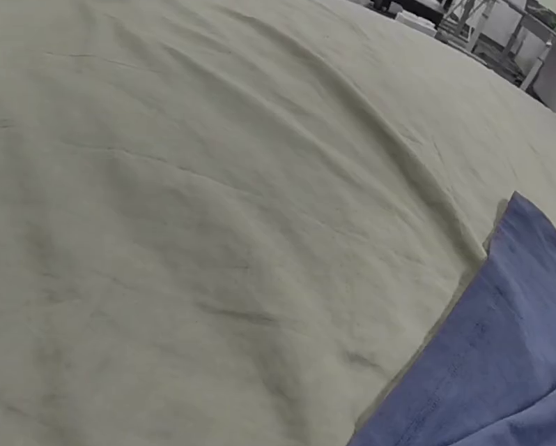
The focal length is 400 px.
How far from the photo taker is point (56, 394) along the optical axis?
0.112m

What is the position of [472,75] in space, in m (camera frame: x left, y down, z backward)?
(-0.357, -0.281, -0.662)

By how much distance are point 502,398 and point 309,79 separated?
29.6 cm

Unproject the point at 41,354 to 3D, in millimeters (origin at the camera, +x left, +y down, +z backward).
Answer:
(86, 45, -120)

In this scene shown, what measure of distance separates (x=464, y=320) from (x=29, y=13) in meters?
0.526

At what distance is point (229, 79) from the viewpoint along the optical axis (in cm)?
31.2

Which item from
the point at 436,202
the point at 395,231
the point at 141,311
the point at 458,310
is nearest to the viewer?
the point at 141,311

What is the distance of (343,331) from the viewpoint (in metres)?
0.169

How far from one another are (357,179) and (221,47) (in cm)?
20.5

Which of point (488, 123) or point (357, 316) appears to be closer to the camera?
point (357, 316)

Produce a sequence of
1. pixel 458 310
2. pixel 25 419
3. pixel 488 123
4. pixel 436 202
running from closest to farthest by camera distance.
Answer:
pixel 25 419 < pixel 458 310 < pixel 436 202 < pixel 488 123

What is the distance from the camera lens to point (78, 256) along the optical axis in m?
0.155

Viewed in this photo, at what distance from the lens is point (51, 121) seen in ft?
0.726

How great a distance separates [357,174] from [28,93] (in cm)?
23.3

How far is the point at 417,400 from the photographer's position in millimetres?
154

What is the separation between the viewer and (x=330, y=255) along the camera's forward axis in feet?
0.654

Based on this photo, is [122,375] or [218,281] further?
[218,281]

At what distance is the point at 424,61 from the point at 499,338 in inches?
20.31

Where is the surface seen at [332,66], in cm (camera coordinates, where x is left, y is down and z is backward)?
(-6.3, -16.6, -40.9)

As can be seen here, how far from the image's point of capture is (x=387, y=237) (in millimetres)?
225

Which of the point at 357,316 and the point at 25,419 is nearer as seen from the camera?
the point at 25,419

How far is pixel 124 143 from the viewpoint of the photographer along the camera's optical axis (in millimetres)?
219

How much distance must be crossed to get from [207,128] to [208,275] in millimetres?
117
